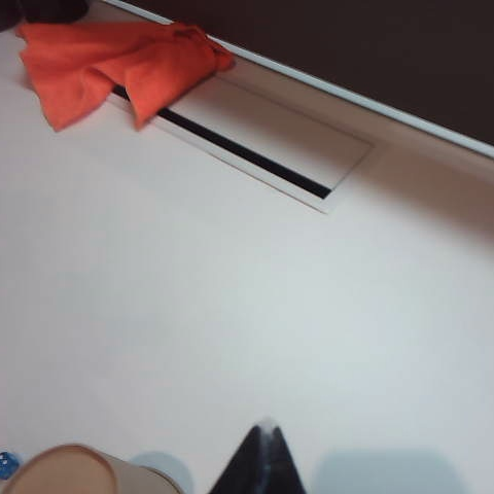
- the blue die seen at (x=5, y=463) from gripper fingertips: 27 centimetres
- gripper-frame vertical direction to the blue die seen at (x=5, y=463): down
